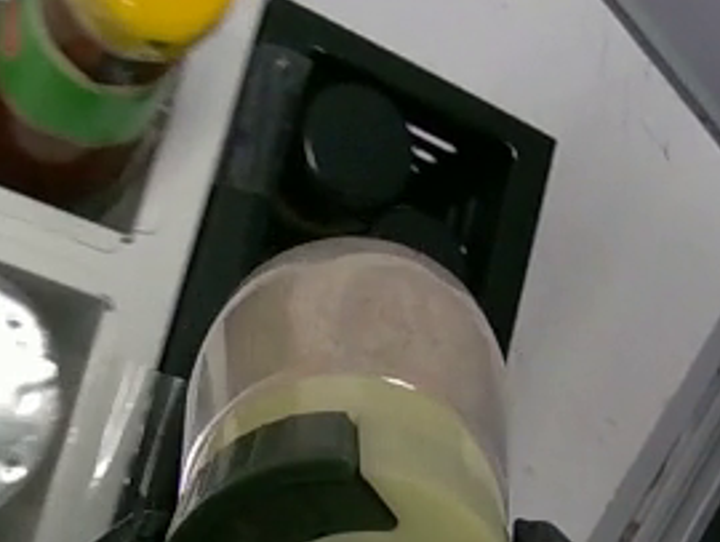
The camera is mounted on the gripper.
Give me the range from the camera to the spot at pixel [516, 372].
approximately 49.4cm

Give me the difference in range between the spot at pixel [582, 92] and the spot at pixel [436, 140], the first being farther.
approximately 18.5cm

Next, the distance between the spot at pixel [620, 497] and the spot at pixel [358, 329].
approximately 40.1cm

